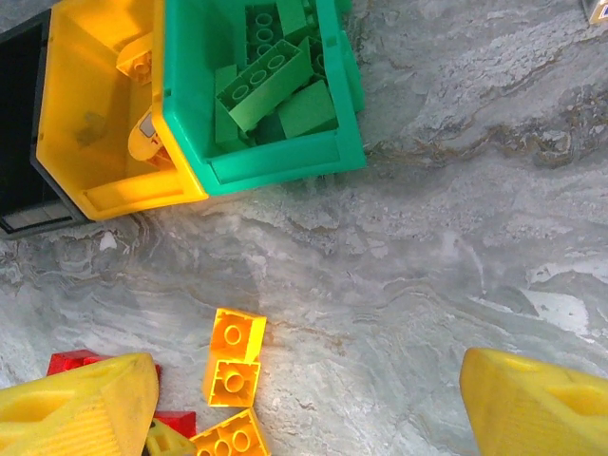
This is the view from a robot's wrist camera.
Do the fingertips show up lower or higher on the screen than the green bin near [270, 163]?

lower

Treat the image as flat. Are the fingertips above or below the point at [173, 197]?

below

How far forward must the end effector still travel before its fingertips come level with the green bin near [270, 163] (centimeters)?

17.8 cm

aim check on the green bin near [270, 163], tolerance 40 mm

yes

